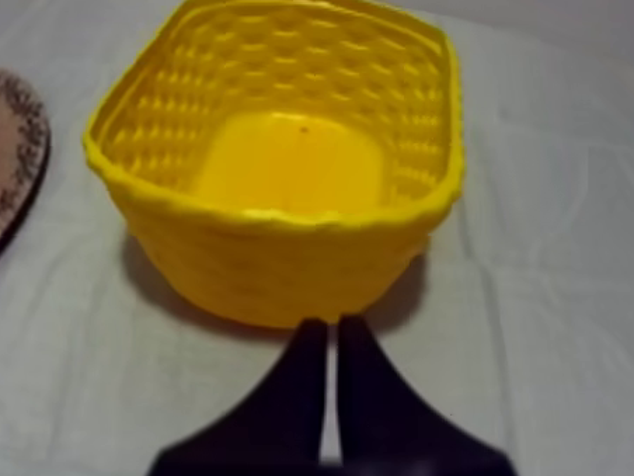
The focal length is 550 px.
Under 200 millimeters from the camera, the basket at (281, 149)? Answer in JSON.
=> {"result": false}
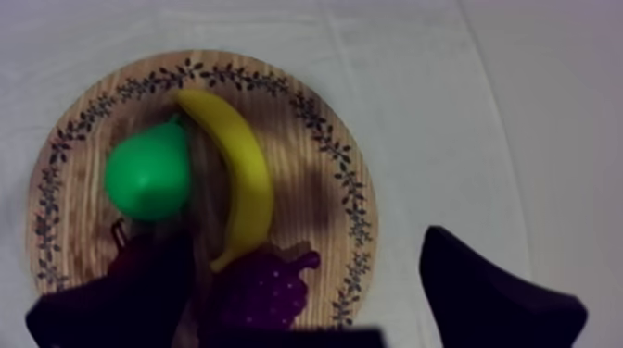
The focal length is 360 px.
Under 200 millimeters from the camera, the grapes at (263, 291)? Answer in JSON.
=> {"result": false}
